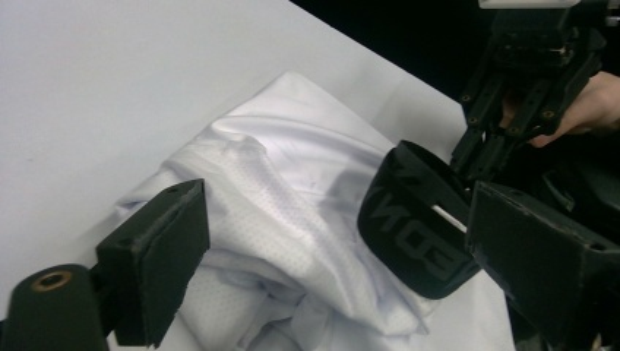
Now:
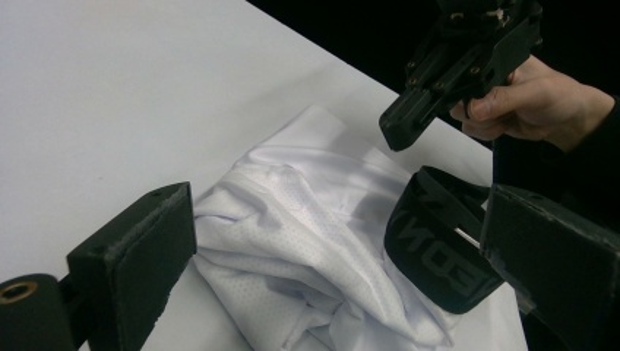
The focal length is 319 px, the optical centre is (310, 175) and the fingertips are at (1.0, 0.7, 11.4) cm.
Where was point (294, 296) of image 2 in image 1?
[252, 287]
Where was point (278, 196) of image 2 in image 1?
[234, 176]
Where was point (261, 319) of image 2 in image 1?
[211, 316]
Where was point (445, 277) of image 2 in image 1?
[421, 259]
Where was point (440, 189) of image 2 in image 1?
[419, 163]
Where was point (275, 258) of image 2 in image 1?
[221, 249]
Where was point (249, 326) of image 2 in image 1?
[198, 325]
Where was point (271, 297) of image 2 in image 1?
[223, 291]
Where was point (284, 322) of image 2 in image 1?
[239, 318]
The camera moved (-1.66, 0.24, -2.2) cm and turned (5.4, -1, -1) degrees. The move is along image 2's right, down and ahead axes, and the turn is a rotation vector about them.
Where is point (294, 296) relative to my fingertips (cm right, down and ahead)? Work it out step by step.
Match in image 1: (252, 287)
Lens distortion: small
With the camera's turn undone = (252, 287) rotated by (-5.4, 1, 1) degrees = (253, 321)
Shift in x = 253 - 294 = -41 px
Pixels from centre = 253 - 310 = -57 px
Depth = (focal length × move right - pixels from centre × move ahead) / shift = (319 × (-1.66) - (-57) × (-2.2)) / (-41) = (-529.54 - 125.4) / (-41) = -654.94 / (-41) = 16.0 cm
Right of the camera = (x - centre x) × depth / focal length = (294 - 310) × 16.0 / 319 = -0.8 cm
Down from the camera = (y - centre y) × depth / focal length = (296 - 175) × 16.0 / 319 = 6.1 cm
Offset = (right, down, depth) - fingertips = (-0.8, 6.1, 16.0) - (1.0, 0.7, 11.4) = (-1.8, 5.4, 4.6) cm
Would the fingertips close on that exact spot? no
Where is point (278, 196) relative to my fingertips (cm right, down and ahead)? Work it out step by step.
Match in image 1: (234, 176)
Lens distortion: small
With the camera's turn undone = (234, 176) rotated by (-5.4, 1, 1) degrees = (239, 205)
Shift in x = 239 - 278 = -39 px
Pixels from centre = 239 - 310 = -71 px
Depth = (focal length × move right - pixels from centre × move ahead) / shift = (319 × (-1.66) - (-71) × (-2.2)) / (-39) = (-529.54 - 156.2) / (-39) = -685.74 / (-39) = 17.6 cm
Right of the camera = (x - centre x) × depth / focal length = (278 - 310) × 17.6 / 319 = -1.8 cm
Down from the camera = (y - centre y) × depth / focal length = (196 - 175) × 17.6 / 319 = 1.2 cm
Offset = (right, down, depth) - fingertips = (-1.8, 1.2, 17.6) - (1.0, 0.7, 11.4) = (-2.8, 0.5, 6.2) cm
Would the fingertips close on that exact spot? no
